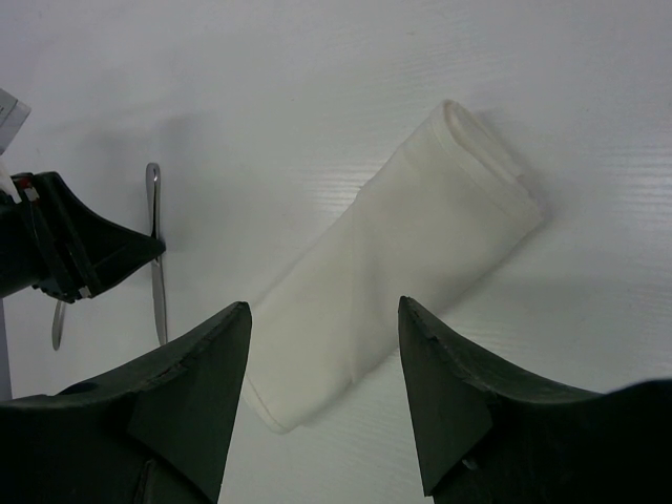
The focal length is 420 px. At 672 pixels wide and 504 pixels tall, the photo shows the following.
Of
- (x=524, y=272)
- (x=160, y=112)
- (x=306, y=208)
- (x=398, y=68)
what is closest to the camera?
(x=524, y=272)

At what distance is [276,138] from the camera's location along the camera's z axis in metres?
0.315

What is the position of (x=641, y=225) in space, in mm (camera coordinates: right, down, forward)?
(148, -15, 200)

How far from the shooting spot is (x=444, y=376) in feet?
0.283

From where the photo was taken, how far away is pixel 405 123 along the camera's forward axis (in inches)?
10.22

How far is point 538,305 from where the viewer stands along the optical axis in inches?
8.99

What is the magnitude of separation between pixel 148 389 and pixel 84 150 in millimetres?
484

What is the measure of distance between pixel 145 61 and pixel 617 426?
17.95 inches

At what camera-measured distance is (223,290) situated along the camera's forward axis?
36.3cm

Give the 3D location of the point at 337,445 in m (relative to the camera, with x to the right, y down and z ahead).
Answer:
(0.000, 0.143, 0.311)

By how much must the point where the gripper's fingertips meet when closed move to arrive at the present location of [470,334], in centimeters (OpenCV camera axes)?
(8.5, 2.9, 10.1)

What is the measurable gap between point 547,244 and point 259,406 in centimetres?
22.5

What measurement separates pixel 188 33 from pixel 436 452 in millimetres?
384

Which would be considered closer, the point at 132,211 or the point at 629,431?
the point at 629,431

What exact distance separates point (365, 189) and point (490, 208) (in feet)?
0.247

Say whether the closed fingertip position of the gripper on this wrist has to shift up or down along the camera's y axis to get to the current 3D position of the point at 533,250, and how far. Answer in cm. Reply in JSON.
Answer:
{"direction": "up", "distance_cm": 2.2}

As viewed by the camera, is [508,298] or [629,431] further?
[508,298]

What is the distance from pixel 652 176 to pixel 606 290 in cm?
5.9

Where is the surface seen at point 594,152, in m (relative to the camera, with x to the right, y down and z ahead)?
(0.130, -0.052, 0.207)

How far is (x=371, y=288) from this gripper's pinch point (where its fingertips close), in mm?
111

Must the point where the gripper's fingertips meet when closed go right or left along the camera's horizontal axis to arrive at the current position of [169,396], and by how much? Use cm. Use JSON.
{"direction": "left", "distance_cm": 2.7}

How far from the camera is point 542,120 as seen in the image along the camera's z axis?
0.219m

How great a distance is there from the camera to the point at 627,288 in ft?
0.674

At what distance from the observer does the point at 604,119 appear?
8.03 inches

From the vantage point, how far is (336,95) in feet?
0.932

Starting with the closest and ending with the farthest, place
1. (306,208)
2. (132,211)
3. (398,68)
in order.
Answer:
1. (398,68)
2. (306,208)
3. (132,211)

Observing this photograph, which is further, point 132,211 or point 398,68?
point 132,211
